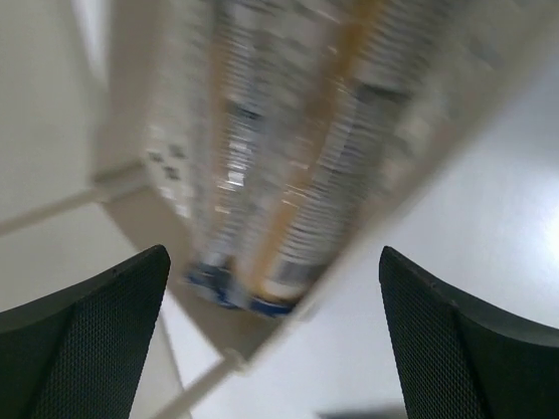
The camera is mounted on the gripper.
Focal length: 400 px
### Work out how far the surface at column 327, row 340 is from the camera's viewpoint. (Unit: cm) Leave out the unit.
33.8

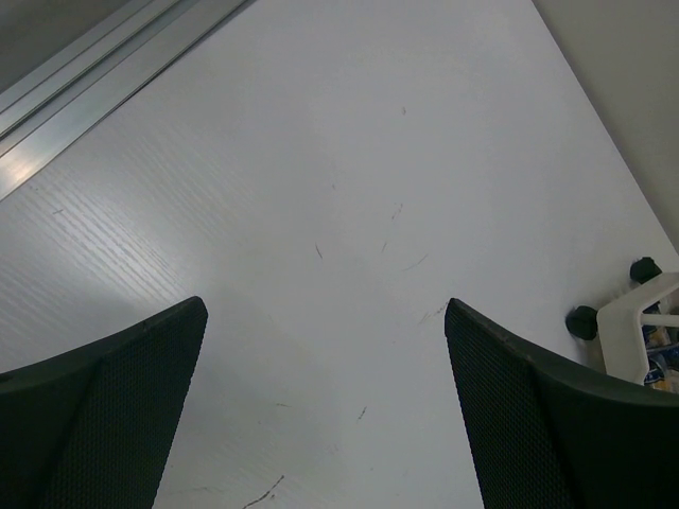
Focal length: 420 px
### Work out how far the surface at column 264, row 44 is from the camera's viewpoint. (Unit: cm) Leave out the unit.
34.2

